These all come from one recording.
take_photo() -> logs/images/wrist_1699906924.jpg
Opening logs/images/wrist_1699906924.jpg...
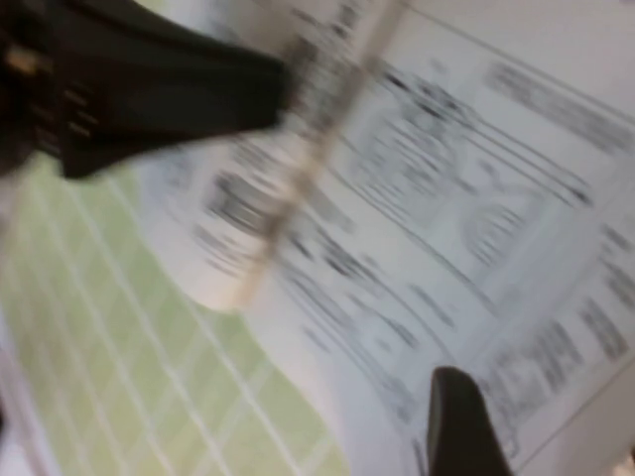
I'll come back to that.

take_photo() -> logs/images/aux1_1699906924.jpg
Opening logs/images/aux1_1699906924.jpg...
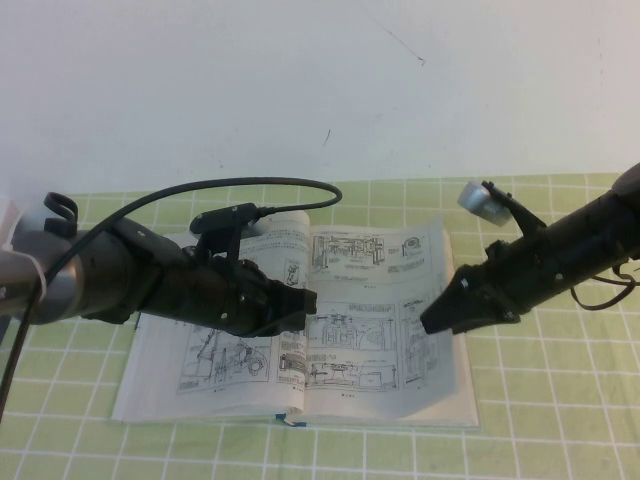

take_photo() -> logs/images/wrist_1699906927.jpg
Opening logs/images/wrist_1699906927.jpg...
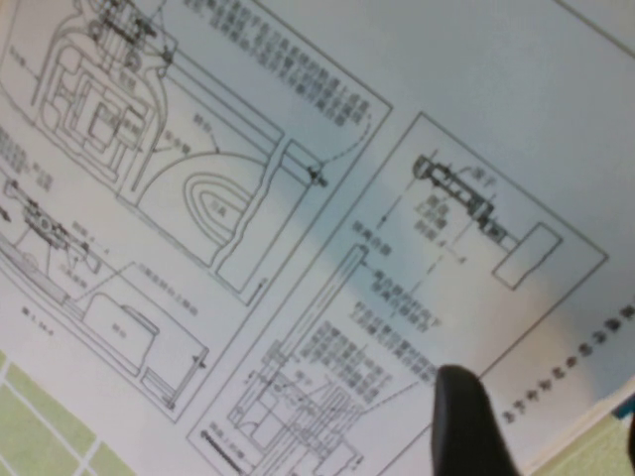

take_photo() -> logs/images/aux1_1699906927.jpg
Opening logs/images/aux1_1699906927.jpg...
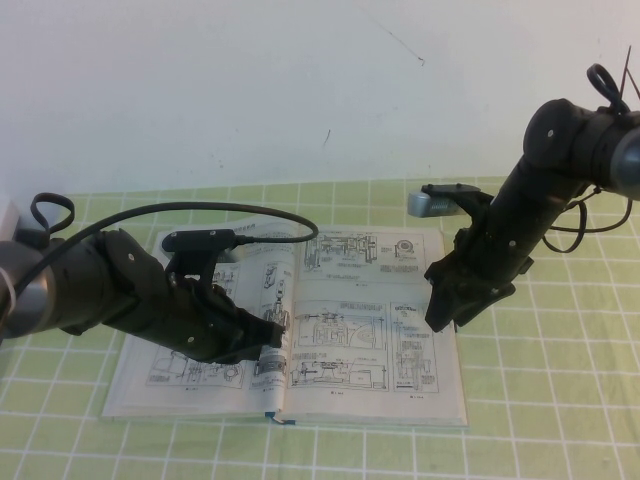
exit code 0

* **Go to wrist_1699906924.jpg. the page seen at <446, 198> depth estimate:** 200 mm.
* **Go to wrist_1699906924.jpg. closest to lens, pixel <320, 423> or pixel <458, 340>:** Pixel <458, 340>.
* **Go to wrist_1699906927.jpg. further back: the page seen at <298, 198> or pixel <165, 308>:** Pixel <165, 308>.
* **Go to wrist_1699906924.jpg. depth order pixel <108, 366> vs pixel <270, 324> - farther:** Pixel <108, 366>.
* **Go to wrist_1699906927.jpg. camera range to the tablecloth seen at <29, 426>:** 242 mm.
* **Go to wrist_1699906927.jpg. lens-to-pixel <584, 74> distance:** 112 mm.
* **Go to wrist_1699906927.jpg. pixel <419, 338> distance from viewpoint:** 141 mm.
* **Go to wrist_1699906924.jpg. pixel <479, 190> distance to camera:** 192 mm.
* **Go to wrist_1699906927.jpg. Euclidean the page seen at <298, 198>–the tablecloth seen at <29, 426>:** 169 mm.
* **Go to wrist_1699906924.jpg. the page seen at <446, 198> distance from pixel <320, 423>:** 113 mm.
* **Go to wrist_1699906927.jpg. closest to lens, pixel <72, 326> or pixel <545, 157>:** Pixel <545, 157>.
